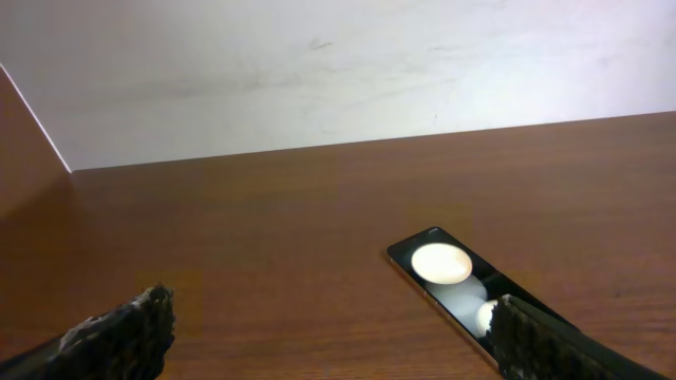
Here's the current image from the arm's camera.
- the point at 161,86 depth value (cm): 57.5
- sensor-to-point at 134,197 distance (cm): 53.1
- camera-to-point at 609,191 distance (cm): 40.8
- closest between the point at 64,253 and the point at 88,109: point at 64,253
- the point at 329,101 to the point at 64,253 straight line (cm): 43.0
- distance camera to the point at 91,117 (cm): 60.3
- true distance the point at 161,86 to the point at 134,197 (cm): 19.4
